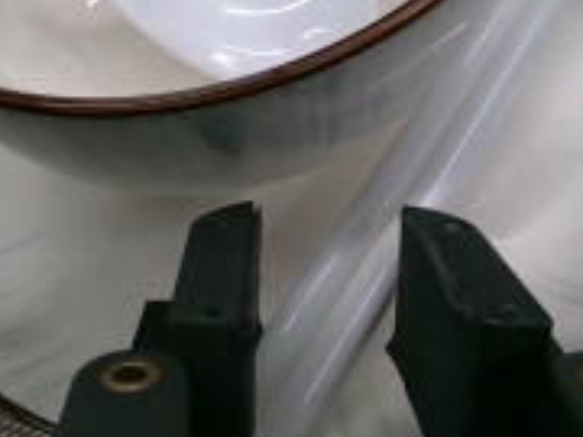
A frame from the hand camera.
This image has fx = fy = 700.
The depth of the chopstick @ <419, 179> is 12 cm.
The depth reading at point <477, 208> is 15 cm.
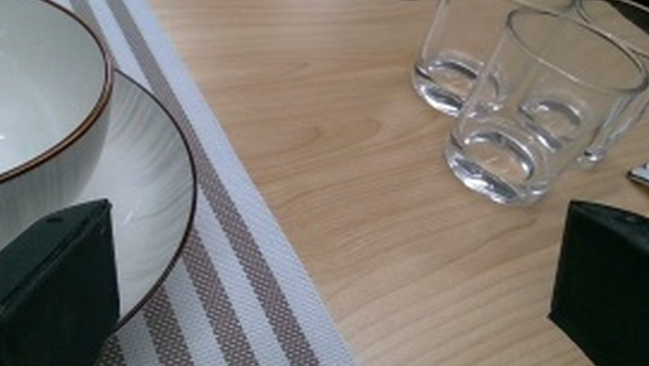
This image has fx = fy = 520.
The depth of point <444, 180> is 30 cm.
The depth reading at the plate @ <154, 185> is 22 cm.
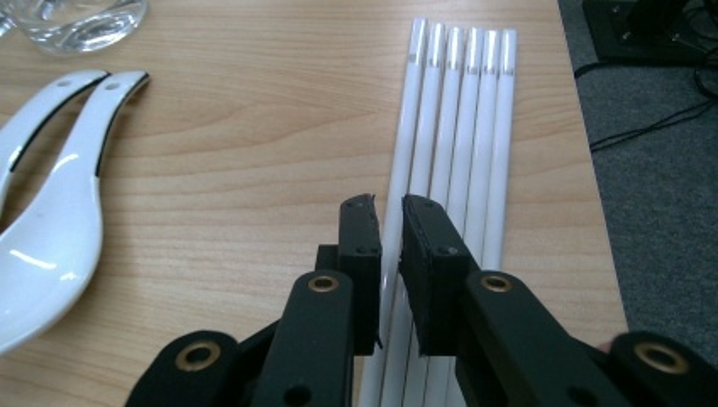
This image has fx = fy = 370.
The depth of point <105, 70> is 18 cm.
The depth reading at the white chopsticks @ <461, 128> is 15 cm.
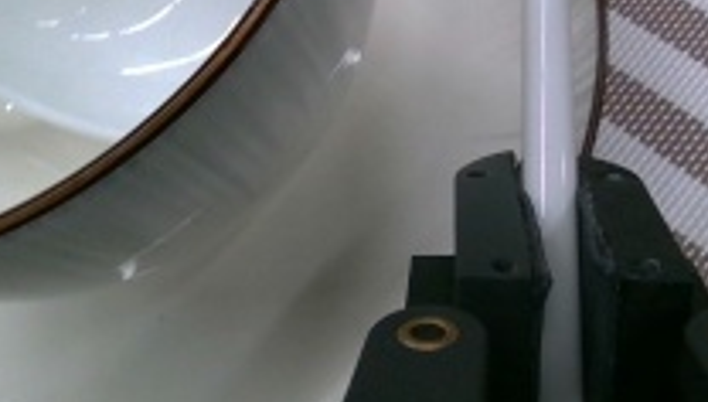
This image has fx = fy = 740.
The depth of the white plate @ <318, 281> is 15 cm.
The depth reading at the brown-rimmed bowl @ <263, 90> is 10 cm.
